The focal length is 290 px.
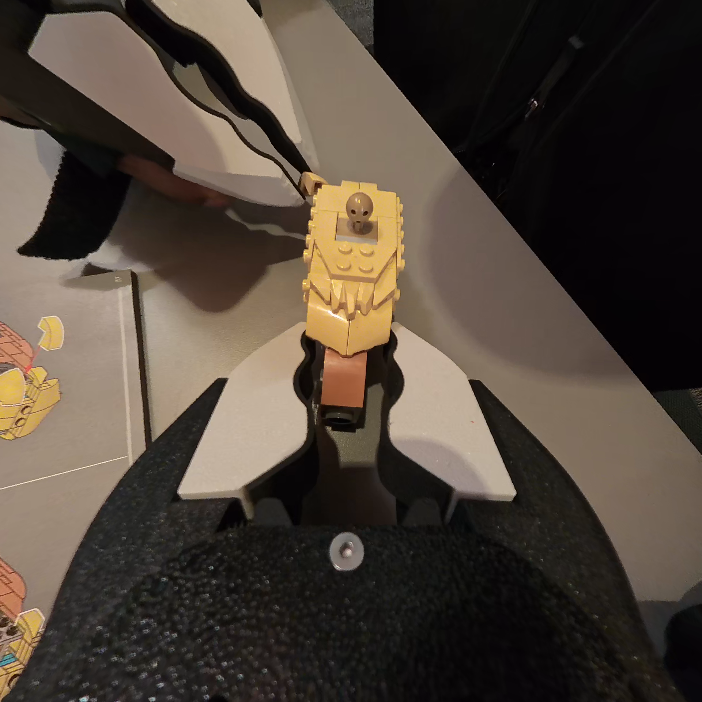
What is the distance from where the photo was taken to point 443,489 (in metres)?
0.063

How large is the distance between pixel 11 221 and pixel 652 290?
35.1 centimetres

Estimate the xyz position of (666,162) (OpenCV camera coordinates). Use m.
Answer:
(0.150, -0.090, 0.140)

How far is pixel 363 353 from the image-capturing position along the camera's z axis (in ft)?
0.373

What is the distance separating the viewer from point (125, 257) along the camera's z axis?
159 millimetres

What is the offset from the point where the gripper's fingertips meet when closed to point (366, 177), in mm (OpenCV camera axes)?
(12, -107, 58)

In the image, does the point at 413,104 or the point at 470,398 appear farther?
the point at 413,104

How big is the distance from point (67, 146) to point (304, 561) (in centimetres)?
15.5

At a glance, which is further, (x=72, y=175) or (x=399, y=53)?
(x=399, y=53)

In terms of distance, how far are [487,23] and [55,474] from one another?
12.91 inches

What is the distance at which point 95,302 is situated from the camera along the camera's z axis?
147mm

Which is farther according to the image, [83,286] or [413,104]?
[413,104]

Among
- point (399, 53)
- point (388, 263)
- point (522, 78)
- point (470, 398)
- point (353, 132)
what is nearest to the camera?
point (470, 398)

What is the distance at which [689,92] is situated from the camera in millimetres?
126

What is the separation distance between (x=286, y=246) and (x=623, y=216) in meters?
0.189

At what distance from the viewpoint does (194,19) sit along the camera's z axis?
0.099 metres

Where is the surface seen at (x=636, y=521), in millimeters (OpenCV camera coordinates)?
(147, 88, 152)

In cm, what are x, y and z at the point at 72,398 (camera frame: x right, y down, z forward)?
(-12.4, 2.1, 13.2)

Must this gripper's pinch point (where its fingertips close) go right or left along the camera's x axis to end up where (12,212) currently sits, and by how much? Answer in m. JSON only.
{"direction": "left", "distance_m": 0.180}

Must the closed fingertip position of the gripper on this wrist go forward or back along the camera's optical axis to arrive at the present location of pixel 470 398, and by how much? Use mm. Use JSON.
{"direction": "back", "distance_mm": 58}

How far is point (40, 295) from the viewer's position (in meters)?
0.144

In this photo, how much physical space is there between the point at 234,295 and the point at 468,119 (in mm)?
206

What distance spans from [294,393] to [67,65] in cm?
12.0

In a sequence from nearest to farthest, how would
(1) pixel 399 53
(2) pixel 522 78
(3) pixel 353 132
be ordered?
(2) pixel 522 78 → (3) pixel 353 132 → (1) pixel 399 53

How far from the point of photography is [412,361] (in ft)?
0.330

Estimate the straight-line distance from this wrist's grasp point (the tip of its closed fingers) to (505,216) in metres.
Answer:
0.160

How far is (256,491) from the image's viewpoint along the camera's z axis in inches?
2.47
